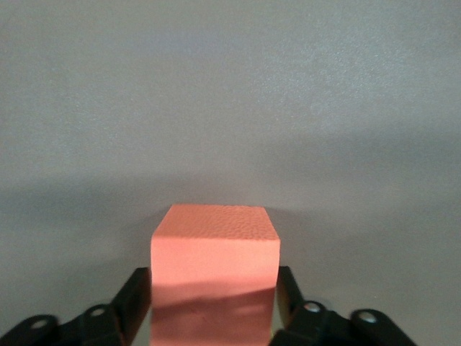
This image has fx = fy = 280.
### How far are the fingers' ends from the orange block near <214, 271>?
around 0.036 m

